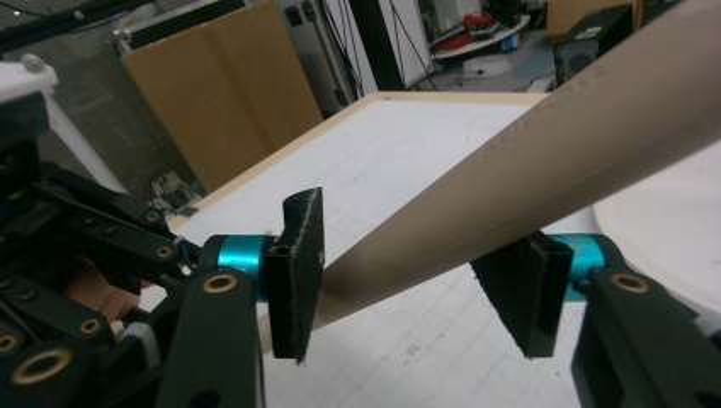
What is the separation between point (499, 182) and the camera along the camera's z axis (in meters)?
0.065

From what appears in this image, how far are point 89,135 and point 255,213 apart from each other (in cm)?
201.5

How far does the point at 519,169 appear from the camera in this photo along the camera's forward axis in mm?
65

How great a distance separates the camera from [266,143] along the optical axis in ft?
6.247

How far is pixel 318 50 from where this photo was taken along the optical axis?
6.966ft

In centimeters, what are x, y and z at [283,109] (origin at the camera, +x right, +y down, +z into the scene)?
(-39.6, -48.2, 189.9)

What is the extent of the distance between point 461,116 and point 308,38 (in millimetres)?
1863

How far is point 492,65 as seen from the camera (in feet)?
8.012

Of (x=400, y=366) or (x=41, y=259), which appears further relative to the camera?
(x=400, y=366)

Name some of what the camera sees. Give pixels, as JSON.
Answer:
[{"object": "handle", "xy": [551, 145]}]

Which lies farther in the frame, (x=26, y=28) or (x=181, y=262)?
(x=26, y=28)

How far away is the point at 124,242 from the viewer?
0.499 ft

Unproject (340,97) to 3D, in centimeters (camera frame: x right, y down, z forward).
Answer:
(-11.7, -64.5, 225.4)

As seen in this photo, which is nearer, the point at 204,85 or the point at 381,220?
the point at 381,220

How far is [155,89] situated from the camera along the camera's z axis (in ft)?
5.241

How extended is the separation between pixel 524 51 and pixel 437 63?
0.608 m

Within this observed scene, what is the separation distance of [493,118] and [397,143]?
0.128 meters

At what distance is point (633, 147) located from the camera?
0.066 meters
